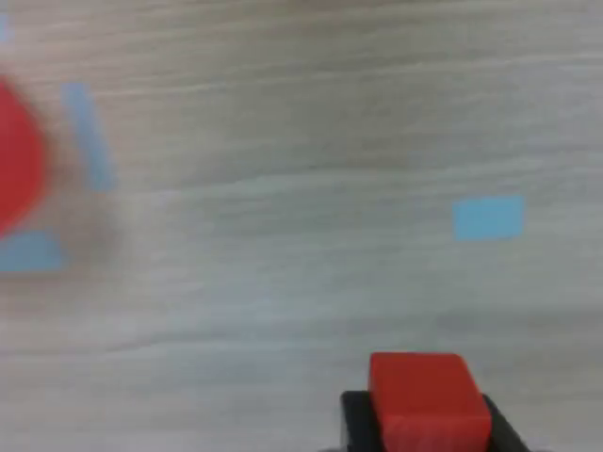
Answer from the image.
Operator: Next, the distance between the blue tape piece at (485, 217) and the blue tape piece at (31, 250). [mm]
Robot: 197
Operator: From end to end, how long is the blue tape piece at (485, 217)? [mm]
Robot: 28
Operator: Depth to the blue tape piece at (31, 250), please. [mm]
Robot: 257
